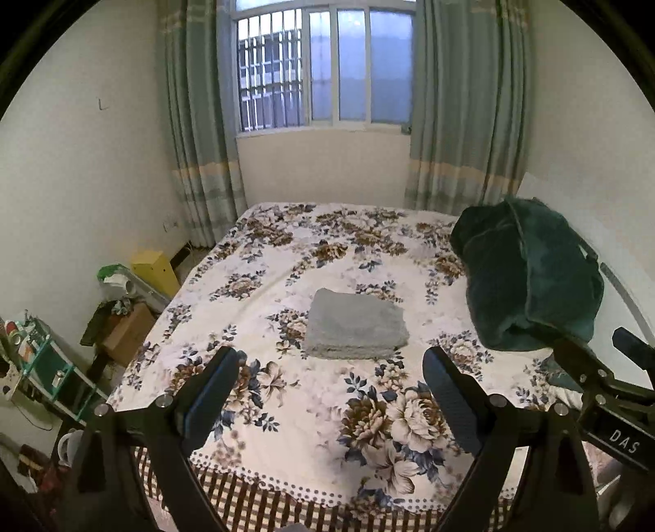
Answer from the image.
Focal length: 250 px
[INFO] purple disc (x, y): Purple disc not visible
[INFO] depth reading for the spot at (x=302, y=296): 92.3 cm
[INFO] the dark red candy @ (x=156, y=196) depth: Dark red candy not found
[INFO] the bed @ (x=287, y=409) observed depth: 58.9 cm
